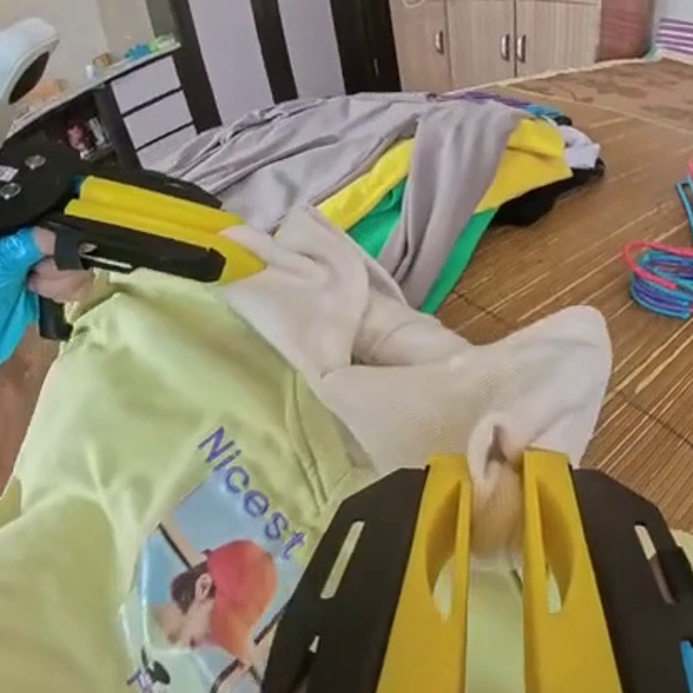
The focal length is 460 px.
The distance between the lens and pixel [690, 117] is 87.2 centimeters.
Taking depth into account, pixel [571, 59] and pixel [192, 99] are 230.0 centimeters apart.
Pixel [142, 324] and pixel [393, 137] sit about 34.0 centimeters from each other.
Pixel [209, 169] is at a depth of 79.5 centimeters.
In terms of distance to the camera, between pixel [393, 137] and pixel [192, 99] the larger belongs to pixel [192, 99].
Relative to the camera, pixel [571, 59] sits at a depth of 154.4 centimeters.
The picture puts pixel [142, 324] at a depth of 42.0 centimeters.
